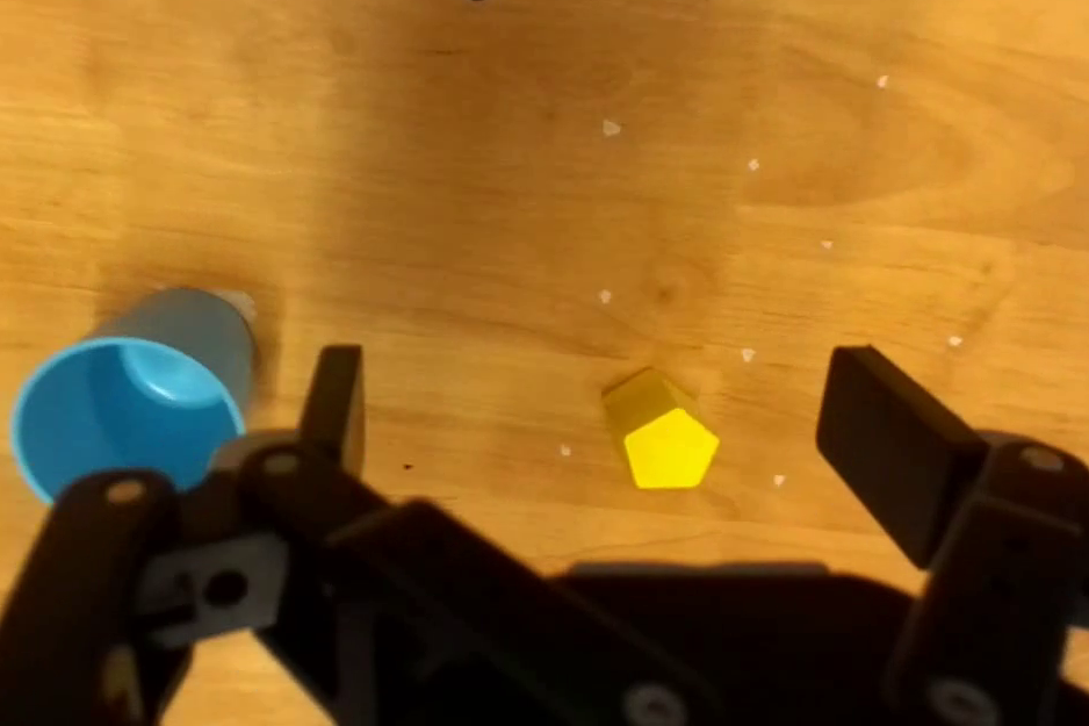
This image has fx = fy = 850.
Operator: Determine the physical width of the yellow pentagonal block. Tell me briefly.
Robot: I'd estimate 0.031 m.
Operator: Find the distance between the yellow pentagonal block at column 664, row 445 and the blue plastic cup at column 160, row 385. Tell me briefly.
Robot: That's roughly 0.218 m.
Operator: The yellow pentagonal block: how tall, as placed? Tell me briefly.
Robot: Its top is 0.042 m up.
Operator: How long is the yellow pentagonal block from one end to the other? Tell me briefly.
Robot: That's around 0.054 m.
